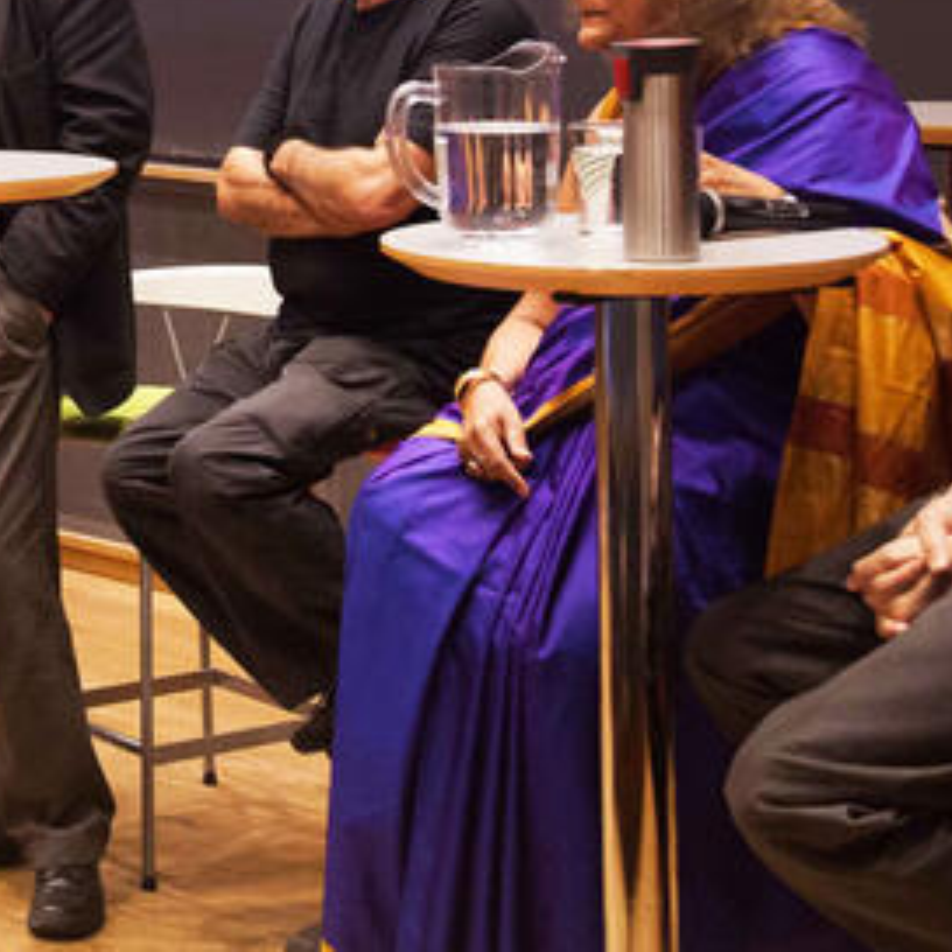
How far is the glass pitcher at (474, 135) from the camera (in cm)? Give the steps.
Edges: (516, 44), (515, 230)
Actual span parallel to the image plane ≈ 18.1 cm
Span in pixels = √((516 - 515)² + (230 - 44)²) = 186 px
Focal length ≈ 2630 px
Distance from the camera = focal length · actual span / span in pixels = 2630 · 18.1 / 186 = 255.9 cm
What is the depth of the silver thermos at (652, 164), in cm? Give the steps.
Edges: (655, 39), (659, 262)
Actual span parallel to the image plane ≈ 20.5 cm
Span in pixels = √((659 - 655)² + (262 - 39)²) = 223 px
Distance from the camera = focal length · actual span / span in pixels = 2630 · 20.5 / 223 = 241.8 cm
